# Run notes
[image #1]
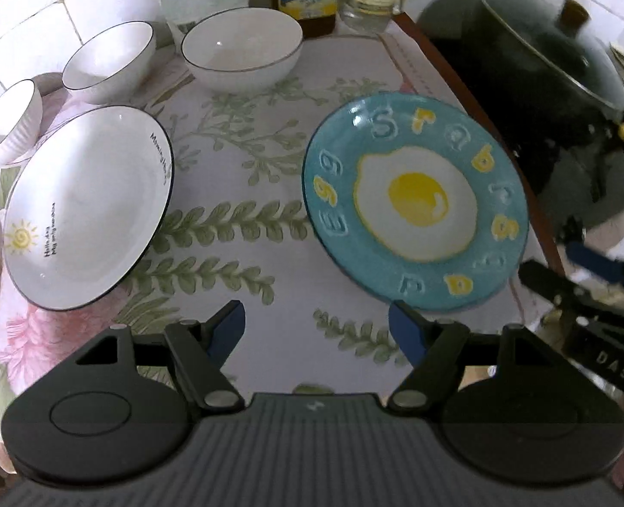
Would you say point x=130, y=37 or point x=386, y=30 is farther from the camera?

Point x=386, y=30.

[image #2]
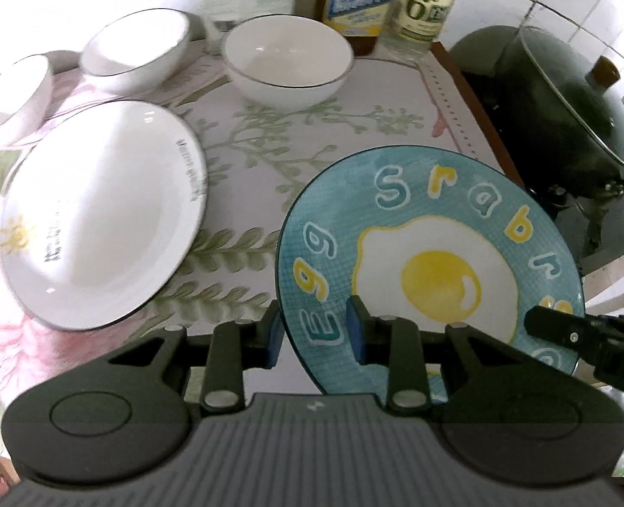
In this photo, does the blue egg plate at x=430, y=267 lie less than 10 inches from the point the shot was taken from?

Yes.

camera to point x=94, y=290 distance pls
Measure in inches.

8.2 inches.

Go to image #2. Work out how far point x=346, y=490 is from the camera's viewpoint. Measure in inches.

1.6 inches.

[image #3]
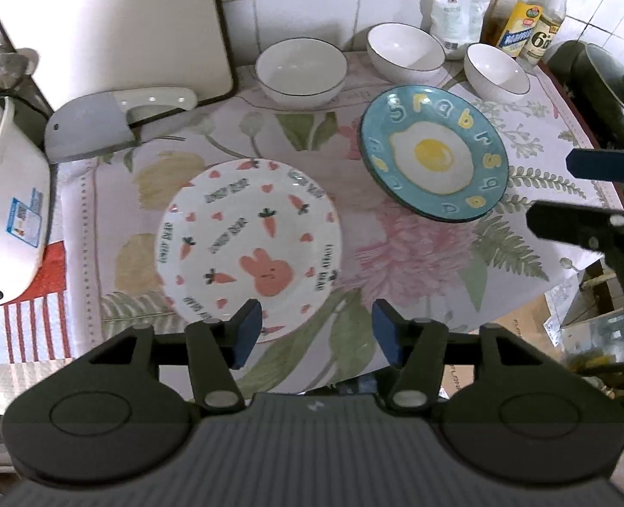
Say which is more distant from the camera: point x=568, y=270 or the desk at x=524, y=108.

The desk at x=524, y=108.

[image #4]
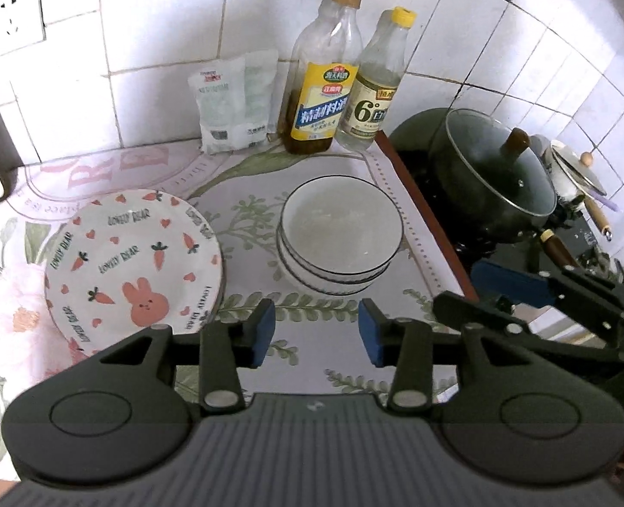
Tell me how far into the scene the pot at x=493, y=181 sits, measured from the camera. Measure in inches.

16.7 inches.

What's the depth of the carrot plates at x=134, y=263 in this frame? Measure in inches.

12.5 inches.

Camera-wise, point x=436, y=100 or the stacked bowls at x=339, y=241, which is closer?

The stacked bowls at x=339, y=241.

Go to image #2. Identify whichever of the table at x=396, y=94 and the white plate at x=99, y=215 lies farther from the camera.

The table.

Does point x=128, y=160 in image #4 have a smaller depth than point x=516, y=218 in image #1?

No.

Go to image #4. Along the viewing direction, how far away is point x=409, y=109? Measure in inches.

21.6 inches.

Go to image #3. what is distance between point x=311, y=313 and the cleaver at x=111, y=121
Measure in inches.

14.0 inches.

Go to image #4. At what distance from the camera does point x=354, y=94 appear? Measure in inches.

17.2 inches.

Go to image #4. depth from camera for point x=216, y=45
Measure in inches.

13.1 inches.

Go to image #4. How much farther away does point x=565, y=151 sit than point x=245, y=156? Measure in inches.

7.7 inches.

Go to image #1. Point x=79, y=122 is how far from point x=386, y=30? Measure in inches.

15.8 inches.

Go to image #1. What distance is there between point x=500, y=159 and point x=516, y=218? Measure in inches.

2.3 inches.

